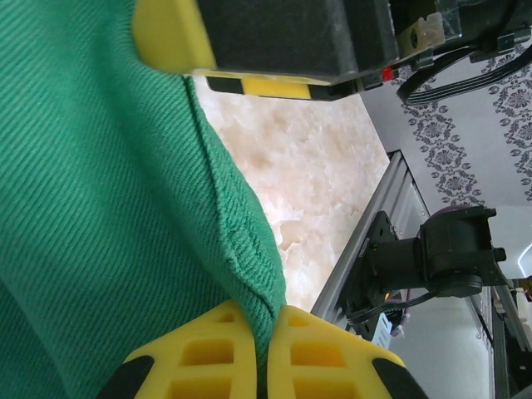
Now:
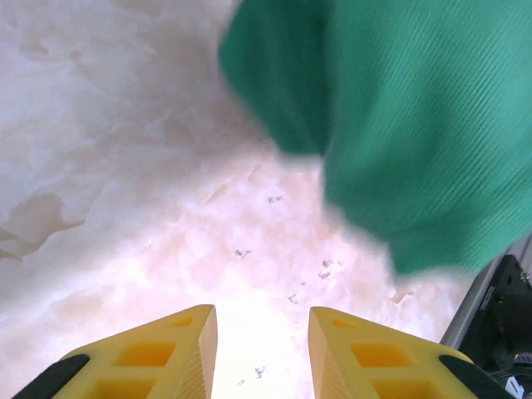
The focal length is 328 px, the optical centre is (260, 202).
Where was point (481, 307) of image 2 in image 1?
[359, 255]
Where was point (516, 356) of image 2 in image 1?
[387, 295]
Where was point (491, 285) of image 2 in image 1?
[367, 237]
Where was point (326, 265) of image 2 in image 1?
hidden
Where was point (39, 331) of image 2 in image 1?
out of view
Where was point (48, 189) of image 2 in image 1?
out of view
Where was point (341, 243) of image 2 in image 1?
hidden
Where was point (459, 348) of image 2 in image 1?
[340, 291]
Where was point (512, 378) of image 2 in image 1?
[383, 314]
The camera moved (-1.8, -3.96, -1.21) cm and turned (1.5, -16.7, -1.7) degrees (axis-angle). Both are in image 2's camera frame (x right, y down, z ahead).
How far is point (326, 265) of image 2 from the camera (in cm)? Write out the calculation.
Same point in image 1: hidden, so can't triangulate
Depth by eye ~ 27.6 cm
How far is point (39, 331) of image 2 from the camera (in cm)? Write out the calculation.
Same point in image 1: out of view, so can't triangulate
Depth by eye ~ 16.7 cm
